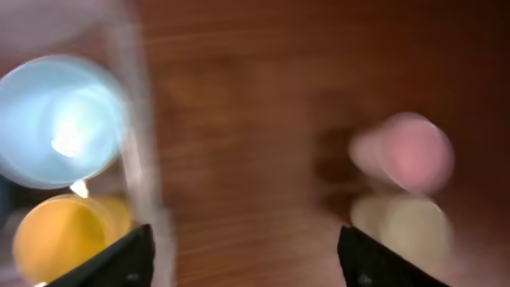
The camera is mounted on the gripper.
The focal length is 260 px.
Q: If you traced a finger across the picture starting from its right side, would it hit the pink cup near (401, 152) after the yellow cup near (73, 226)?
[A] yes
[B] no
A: [B]
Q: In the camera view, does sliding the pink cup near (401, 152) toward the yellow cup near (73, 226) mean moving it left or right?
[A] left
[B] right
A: [A]
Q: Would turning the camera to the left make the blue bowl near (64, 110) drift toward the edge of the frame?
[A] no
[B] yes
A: [A]
